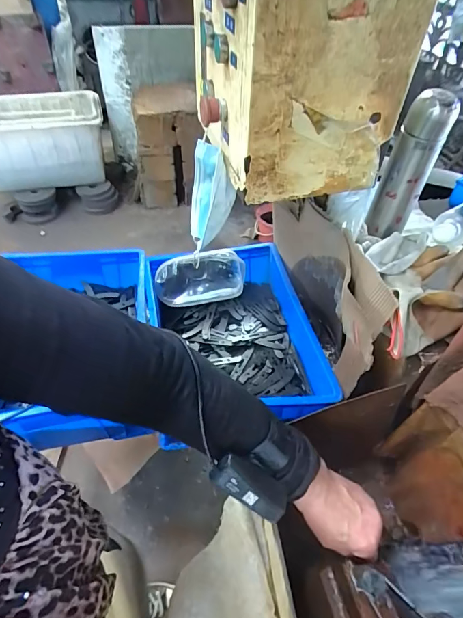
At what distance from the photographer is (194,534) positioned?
1158 millimetres

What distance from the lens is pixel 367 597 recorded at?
394 millimetres

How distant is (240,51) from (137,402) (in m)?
0.38

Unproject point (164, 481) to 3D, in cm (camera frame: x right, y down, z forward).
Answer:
(-21.7, 56.2, 125.2)

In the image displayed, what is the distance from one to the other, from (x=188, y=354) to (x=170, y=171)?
1911mm

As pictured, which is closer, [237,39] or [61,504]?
[61,504]

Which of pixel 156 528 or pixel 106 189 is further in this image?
pixel 106 189

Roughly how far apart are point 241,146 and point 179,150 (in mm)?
1636

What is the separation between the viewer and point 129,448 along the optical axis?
1.14 metres

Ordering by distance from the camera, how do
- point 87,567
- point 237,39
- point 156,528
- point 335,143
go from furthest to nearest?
point 156,528
point 335,143
point 237,39
point 87,567

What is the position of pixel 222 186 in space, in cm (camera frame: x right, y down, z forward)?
(-1.4, -18.3, 57.5)

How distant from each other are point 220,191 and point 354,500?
1.456 ft

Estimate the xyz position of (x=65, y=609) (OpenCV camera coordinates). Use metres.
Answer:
(-0.091, 0.165, 0.211)

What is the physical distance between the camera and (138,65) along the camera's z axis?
2.10m

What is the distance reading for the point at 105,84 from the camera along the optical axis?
215.3cm

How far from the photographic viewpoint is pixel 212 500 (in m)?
1.22

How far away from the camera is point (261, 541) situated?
50.1 cm

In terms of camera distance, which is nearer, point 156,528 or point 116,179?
point 156,528

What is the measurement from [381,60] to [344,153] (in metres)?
0.10

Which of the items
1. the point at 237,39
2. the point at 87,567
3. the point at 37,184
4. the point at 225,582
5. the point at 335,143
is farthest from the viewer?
the point at 37,184

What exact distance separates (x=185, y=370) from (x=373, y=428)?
1.200ft

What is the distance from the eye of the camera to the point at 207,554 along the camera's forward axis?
58.4cm

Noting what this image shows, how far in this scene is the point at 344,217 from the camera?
1.995 feet
